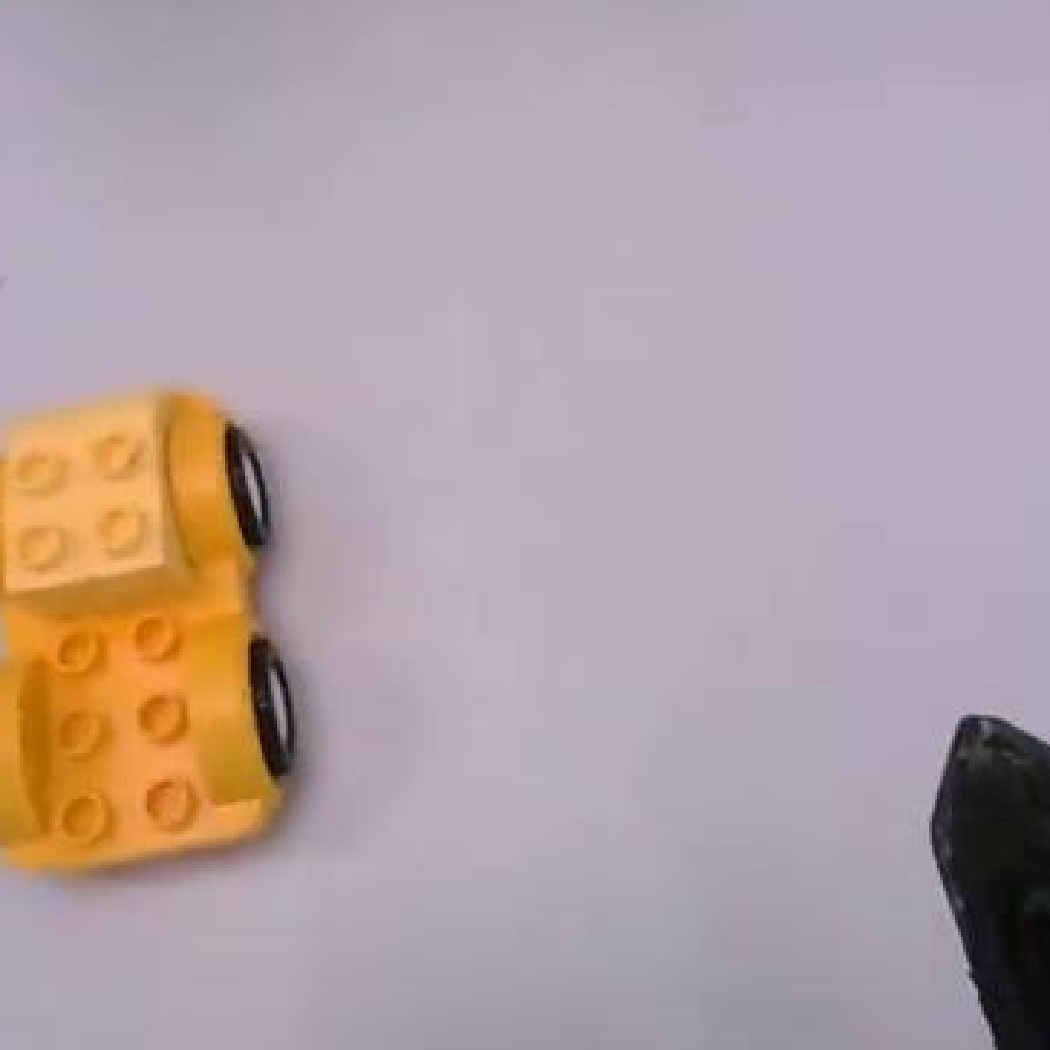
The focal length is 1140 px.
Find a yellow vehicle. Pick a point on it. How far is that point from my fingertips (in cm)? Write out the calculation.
Where the fingertips would meet: at (389, 788), depth ≈ 9.5 cm
Yellow vehicle: at (131, 722), depth ≈ 22.1 cm
Ahead = object depth - fingertip depth = 22.1 - 9.5 = 12.6 cm
Right of the fingertips ≈ -5.0 cm
Down from the fingertips ≈ 3.3 cm
Total distance = sqrt(ahead^2 + right^2 + down^2) = sqrt(12.6^2 + (-5.0)^2 + 3.3^2) = 14.0 cm
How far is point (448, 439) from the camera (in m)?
0.26
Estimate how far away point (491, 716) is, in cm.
23.3
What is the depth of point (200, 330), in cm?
28.8
